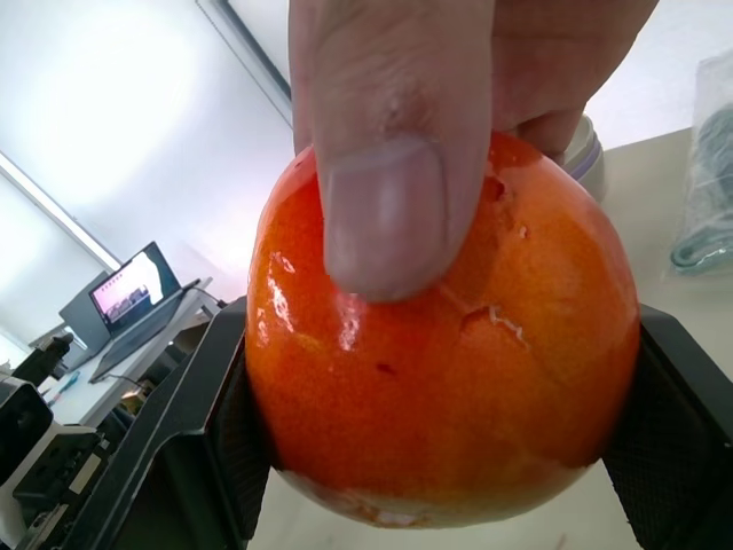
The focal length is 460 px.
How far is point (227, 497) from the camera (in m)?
0.062
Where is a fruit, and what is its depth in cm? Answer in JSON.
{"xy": [441, 345], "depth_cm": 5.7}
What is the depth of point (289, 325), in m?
0.060
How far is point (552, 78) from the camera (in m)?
0.102
